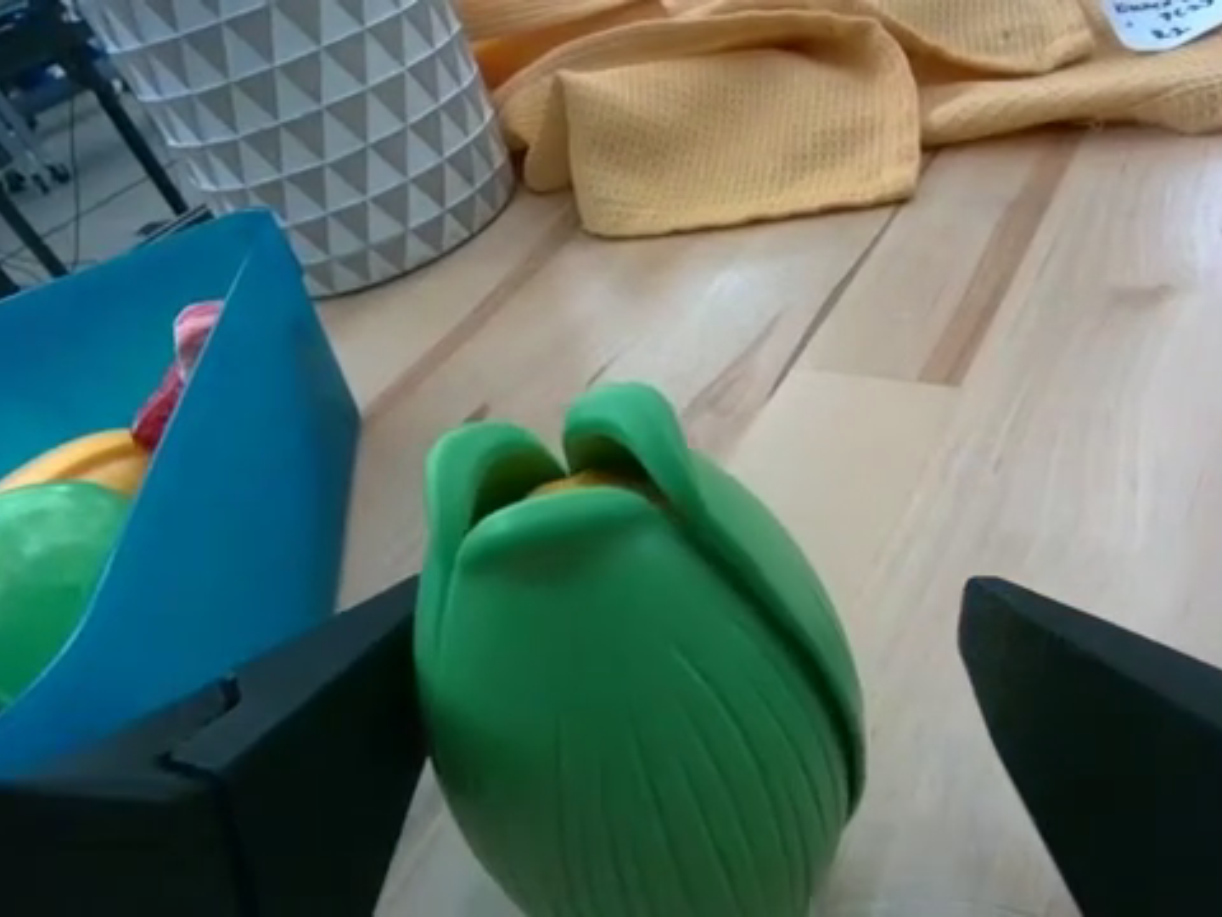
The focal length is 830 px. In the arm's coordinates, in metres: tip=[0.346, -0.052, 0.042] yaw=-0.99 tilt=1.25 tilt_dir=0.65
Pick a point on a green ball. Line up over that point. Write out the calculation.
Green ball: at (29, 574)
Where the gripper would land: (747, 780)
Gap right in the image ≈ -0.141 m
Gap up in the image ≈ 0.044 m
Image right, in the arm's axes = (cos(yaw), sin(yaw)) = (cos(-0.99), sin(-0.99)) = (0.549, -0.836)
Image up, in the arm's axes = (-sin(yaw), cos(yaw)) = (0.836, 0.549)
Move = gap right * image right + gap up * image up = -0.141 * (0.549, -0.836) + 0.044 * (0.836, 0.549) = (-0.041, 0.142) m
Goal = tip + move = (0.346, -0.052) + (-0.041, 0.142) = (0.305, 0.090) m
Length of the move = sqrt((-0.041)^2 + 0.142^2) = 0.148 m
Already lined up (within 0.02 m)? 0.148 >= 0.02, so no
